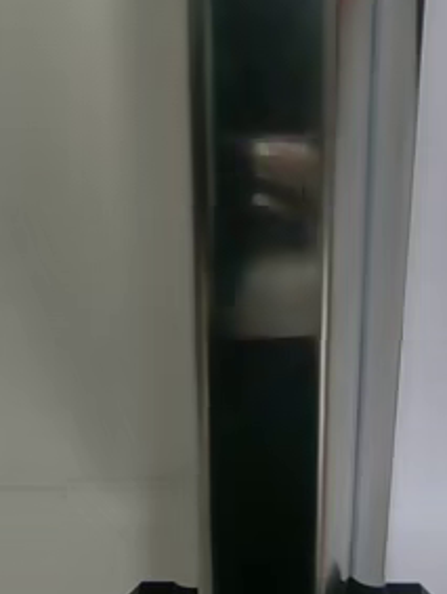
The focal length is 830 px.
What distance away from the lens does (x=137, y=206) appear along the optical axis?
10.5cm

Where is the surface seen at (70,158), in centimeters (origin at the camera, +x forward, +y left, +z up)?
(10.3, 1.9, 1.7)

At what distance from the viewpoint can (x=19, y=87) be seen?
0.100m

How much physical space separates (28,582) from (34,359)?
0.037 meters

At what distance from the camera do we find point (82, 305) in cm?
11.1

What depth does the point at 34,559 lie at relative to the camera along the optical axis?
12.7 cm

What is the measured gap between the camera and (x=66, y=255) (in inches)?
4.25

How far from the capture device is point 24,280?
0.110m

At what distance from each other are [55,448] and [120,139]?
0.045 meters

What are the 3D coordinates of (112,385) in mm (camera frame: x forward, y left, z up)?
(115, 15, -12)

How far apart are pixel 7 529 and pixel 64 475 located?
0.013 metres

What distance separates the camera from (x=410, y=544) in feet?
0.396

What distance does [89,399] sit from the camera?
0.382ft

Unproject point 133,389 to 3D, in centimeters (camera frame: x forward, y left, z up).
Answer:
(11.5, 1.2, -1.2)

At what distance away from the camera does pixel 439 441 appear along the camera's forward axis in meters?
0.113
